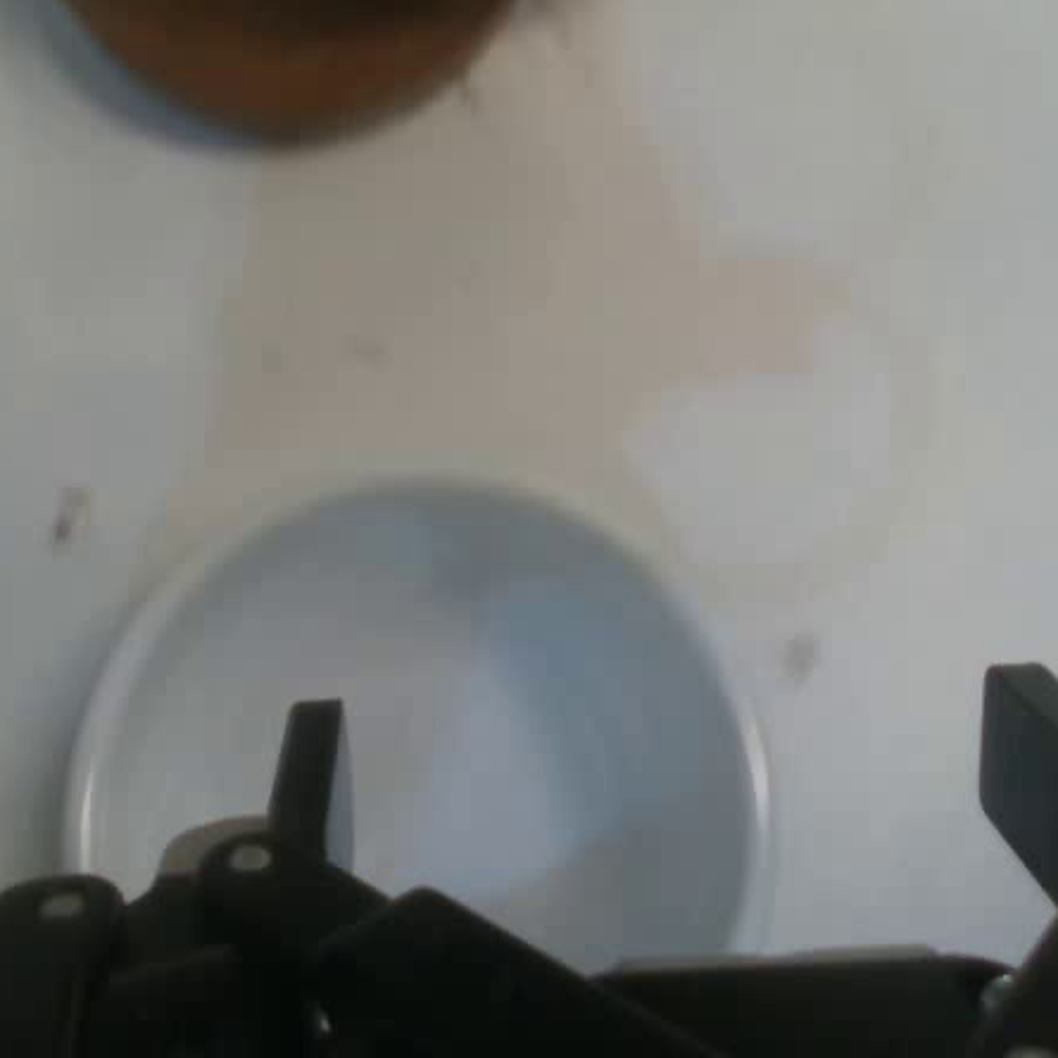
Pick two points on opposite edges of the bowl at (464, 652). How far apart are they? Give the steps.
True size ≈ 16.3 cm
Opposite edges: (116, 653), (762, 770)
Apparent size = √((762 − 116)² + (770 − 653)²) = 657 px
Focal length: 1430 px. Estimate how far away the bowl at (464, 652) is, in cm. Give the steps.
Depth = focal length × true size / apparent size = 1430 × 16.3 / 657 = 35.5 cm
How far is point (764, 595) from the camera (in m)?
0.375
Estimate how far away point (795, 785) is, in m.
0.362
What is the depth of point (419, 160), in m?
0.409
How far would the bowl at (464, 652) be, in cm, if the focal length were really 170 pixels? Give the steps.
Depth = focal length × true size / apparent size = 170 × 16.3 / 657 = 4.2 cm
